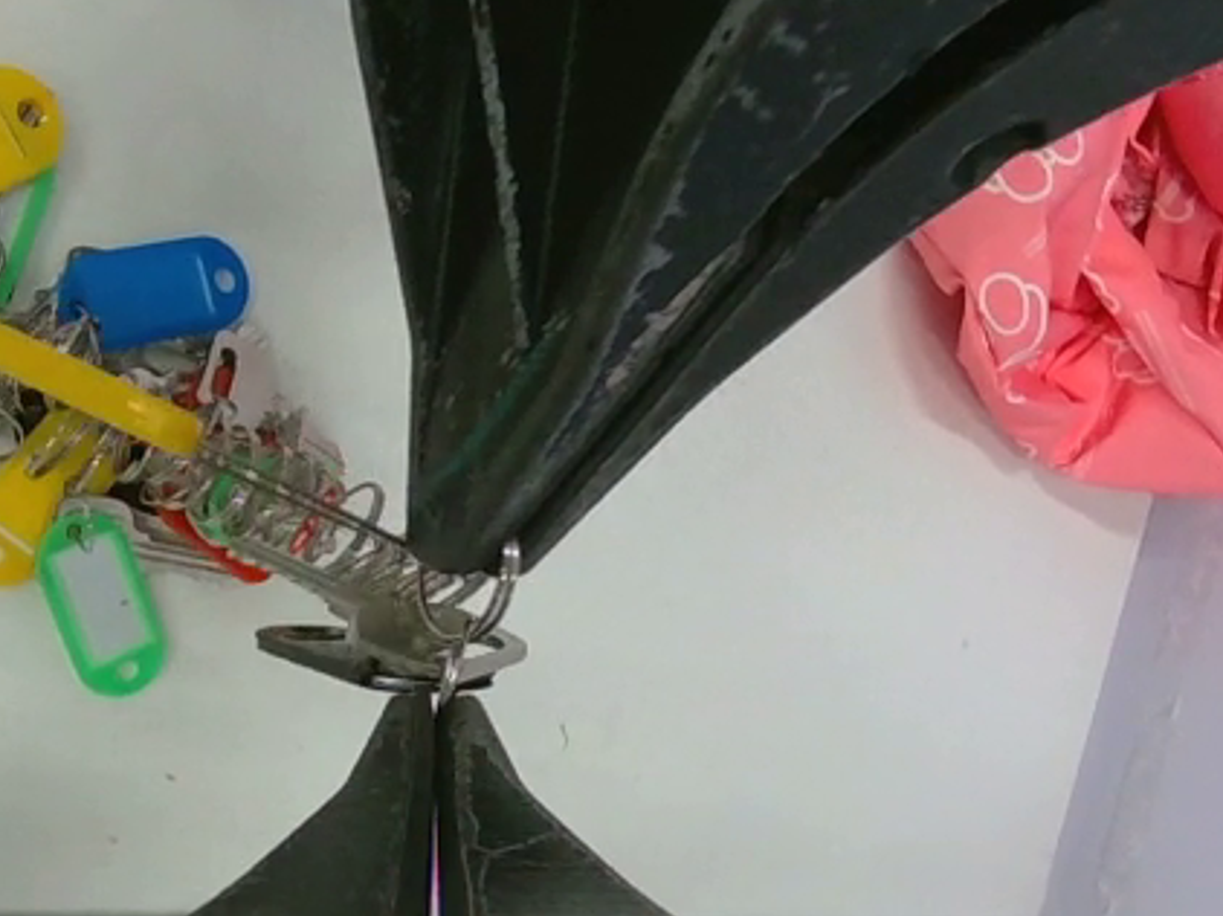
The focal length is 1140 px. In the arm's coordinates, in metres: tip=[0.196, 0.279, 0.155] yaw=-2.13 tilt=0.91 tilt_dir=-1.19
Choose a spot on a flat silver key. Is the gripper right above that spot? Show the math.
Flat silver key: pixel (369, 647)
Going straight down, the gripper lands at: (65, 563)
Error right in the picture ≈ -0.001 m
Error up in the picture ≈ 0.006 m (as if seen from straight overhead; perspective puts the point's pixel below the landing spot)
Picture right, in the arm's axes = (cos(yaw), sin(yaw)) = (cos(-2.13), sin(-2.13)) = (-0.531, -0.848)
Picture up, in the arm's axes = (-sin(yaw), cos(yaw)) = (0.848, -0.531)
Move = error right × picture right + error up × picture up = -0.001 × (-0.531, -0.848) + 0.006 × (0.848, -0.531) = (0.006, -0.002) m
Target = tip + move = (0.196, 0.279) + (0.006, -0.002) = (0.202, 0.277) m
Distance to move = √(0.006² + (-0.002)²) = 0.006 m
Lined up (within 0.02 m)? 0.006 < 0.02, so yes
